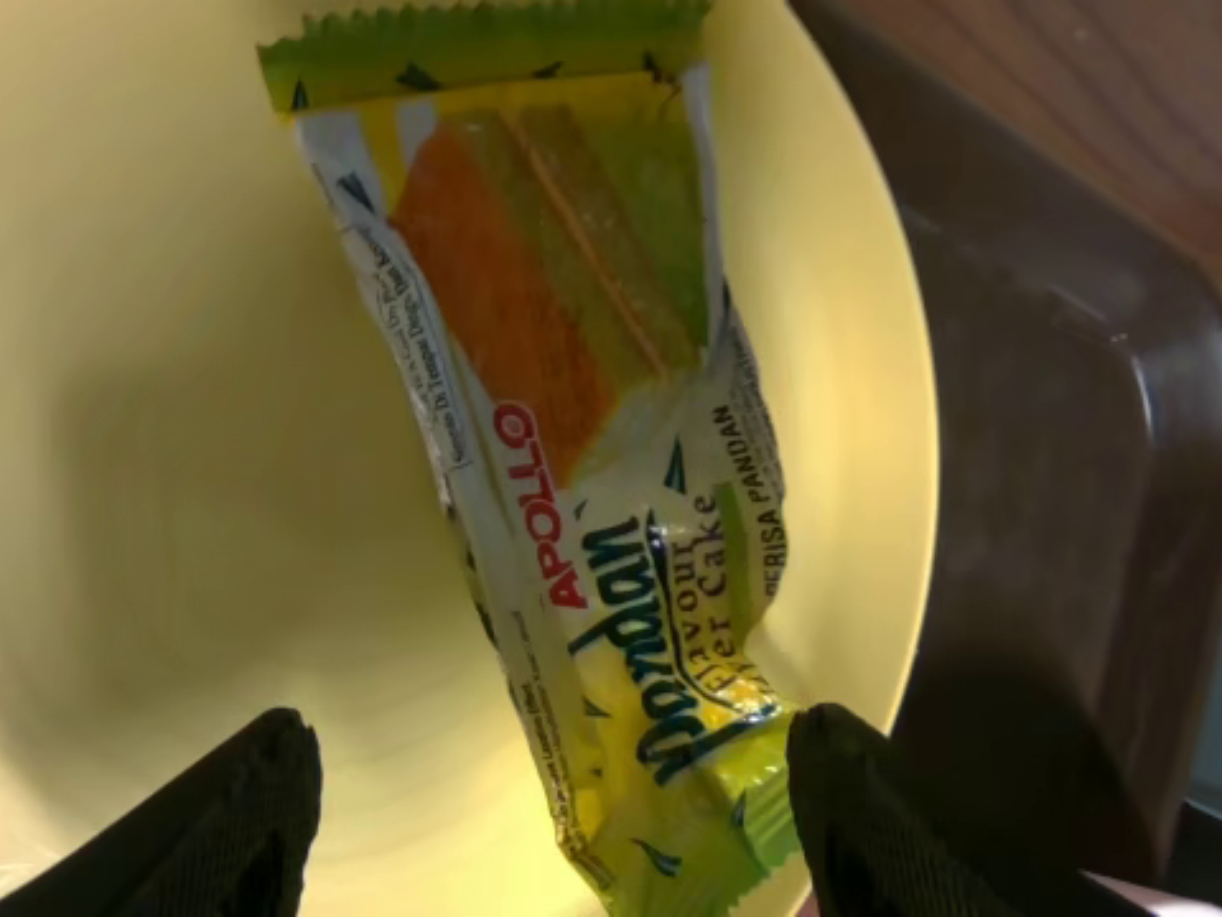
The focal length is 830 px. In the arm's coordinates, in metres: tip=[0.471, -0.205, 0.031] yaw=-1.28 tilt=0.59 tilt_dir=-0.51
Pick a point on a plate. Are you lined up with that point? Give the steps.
Plate: pixel (90, 538)
Going straight down, the gripper lands at: (442, 669)
Offset right in the picture ≈ -0.047 m
Offset up in the picture ≈ 0.022 m
Picture right, in the arm's axes = (cos(yaw), sin(yaw)) = (cos(-1.28), sin(-1.28)) = (0.287, -0.958)
Picture up, in the arm's axes = (-sin(yaw), cos(yaw)) = (0.958, 0.287)
Move = offset right × picture right + offset up × picture up = -0.047 × (0.287, -0.958) + 0.022 × (0.958, 0.287) = (0.008, 0.051) m
Goal = tip + move = (0.471, -0.205) + (0.008, 0.051) = (0.479, -0.154) m
Distance to move = √(0.008² + 0.051²) = 0.052 m
Lined up (within 0.02 m)? 0.052 ≥ 0.02, so no
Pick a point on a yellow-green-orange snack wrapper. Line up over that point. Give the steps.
Yellow-green-orange snack wrapper: pixel (502, 123)
Going straight down, the gripper lands at: (442, 669)
Offset right in the picture ≈ -0.001 m
Offset up in the picture ≈ 0.074 m
Picture right, in the arm's axes = (cos(yaw), sin(yaw)) = (cos(-1.28), sin(-1.28)) = (0.287, -0.958)
Picture up, in the arm's axes = (-sin(yaw), cos(yaw)) = (0.958, 0.287)
Move = offset right × picture right + offset up × picture up = -0.001 × (0.287, -0.958) + 0.074 × (0.958, 0.287) = (0.071, 0.022) m
Goal = tip + move = (0.471, -0.205) + (0.071, 0.022) = (0.542, -0.183) m
Distance to move = √(0.071² + 0.022²) = 0.074 m
Lined up before the move (within 0.02 m)? 0.074 ≥ 0.02, so no
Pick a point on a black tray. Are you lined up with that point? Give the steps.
Black tray: pixel (1095, 431)
Going straight down, the gripper lands at: (442, 669)
Offset right in the picture ≈ 0.152 m
Offset up in the picture ≈ 0.036 m
Picture right, in the arm's axes = (cos(yaw), sin(yaw)) = (cos(-1.28), sin(-1.28)) = (0.287, -0.958)
Picture up, in the arm's axes = (-sin(yaw), cos(yaw)) = (0.958, 0.287)
Move = offset right × picture right + offset up × picture up = 0.152 × (0.287, -0.958) + 0.036 × (0.958, 0.287) = (0.078, -0.135) m
Goal = tip + move = (0.471, -0.205) + (0.078, -0.135) = (0.549, -0.340) m
Distance to move = √(0.078² + (-0.135)²) = 0.156 m
Lined up (within 0.02 m)? 0.156 ≥ 0.02, so no
